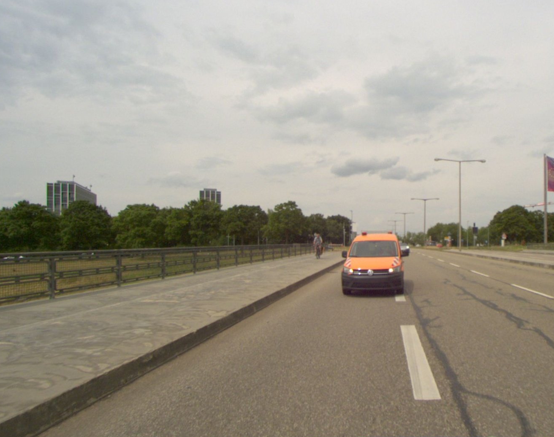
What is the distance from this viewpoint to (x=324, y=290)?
12.8 meters

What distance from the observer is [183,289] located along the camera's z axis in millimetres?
12258

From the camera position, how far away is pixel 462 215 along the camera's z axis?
3933 centimetres

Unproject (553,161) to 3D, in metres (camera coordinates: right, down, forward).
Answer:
(55.81, -11.98, 68.56)

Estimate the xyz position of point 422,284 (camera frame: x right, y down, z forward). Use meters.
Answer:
(5.54, 2.49, 13.68)

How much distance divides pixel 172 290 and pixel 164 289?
0.52m

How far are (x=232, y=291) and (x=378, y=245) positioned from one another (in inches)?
197

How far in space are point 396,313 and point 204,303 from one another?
456 cm

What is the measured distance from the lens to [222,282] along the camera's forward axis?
1395 cm

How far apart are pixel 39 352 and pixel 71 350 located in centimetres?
34

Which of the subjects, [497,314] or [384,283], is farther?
[384,283]

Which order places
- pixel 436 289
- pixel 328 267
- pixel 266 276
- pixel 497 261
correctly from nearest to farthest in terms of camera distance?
pixel 436 289 < pixel 266 276 < pixel 328 267 < pixel 497 261

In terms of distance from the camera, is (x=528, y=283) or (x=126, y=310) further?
(x=528, y=283)

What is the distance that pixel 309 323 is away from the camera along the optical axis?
7.79 metres

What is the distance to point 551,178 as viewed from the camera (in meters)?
68.7

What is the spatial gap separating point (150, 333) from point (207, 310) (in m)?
1.94

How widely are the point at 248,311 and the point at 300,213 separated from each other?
72.6 m

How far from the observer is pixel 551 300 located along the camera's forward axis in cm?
868

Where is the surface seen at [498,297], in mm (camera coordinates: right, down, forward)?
(6247, 2208, 9682)

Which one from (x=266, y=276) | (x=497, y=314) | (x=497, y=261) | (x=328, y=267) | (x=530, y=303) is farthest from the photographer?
(x=497, y=261)

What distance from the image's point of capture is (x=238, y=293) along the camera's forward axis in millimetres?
11184

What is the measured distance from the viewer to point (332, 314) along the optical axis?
867 centimetres

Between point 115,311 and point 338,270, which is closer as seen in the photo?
point 115,311
